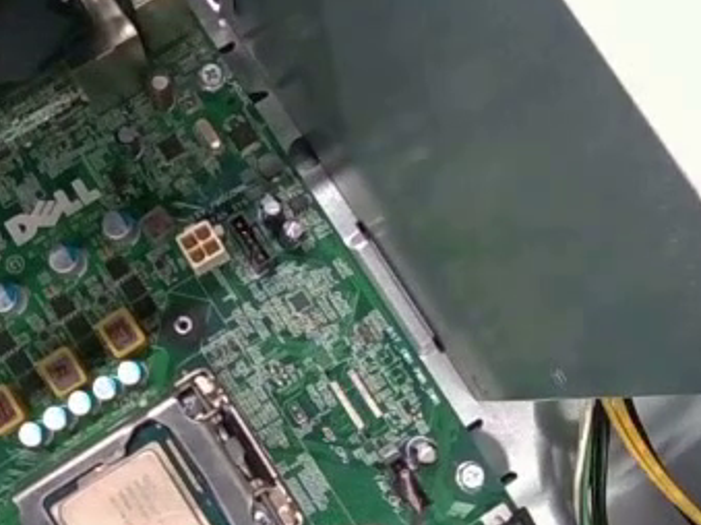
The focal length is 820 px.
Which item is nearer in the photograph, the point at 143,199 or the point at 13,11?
the point at 13,11

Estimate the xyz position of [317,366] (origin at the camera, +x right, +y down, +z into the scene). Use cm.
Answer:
(-0.9, 2.9, 22.2)

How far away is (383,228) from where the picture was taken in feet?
0.73

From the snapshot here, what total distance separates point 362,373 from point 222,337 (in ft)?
0.13

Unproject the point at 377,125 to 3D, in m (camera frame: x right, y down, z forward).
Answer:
(0.006, -0.029, 0.176)

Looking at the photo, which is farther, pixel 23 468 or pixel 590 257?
pixel 23 468

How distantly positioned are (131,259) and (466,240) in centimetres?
10.1

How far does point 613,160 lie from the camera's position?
0.10 metres

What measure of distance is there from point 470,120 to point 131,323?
0.383 feet

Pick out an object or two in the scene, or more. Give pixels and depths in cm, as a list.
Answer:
- grey power supply box (648, 81): 9.1 cm

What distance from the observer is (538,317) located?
153 millimetres

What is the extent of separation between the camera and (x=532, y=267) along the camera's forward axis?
142 mm

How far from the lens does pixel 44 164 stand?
0.739ft

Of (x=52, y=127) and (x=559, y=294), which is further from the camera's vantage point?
(x=52, y=127)

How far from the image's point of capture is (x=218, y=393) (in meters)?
0.21

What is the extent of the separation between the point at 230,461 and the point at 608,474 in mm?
109

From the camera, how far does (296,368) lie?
221 mm

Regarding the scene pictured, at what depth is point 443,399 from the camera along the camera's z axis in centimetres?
22.4
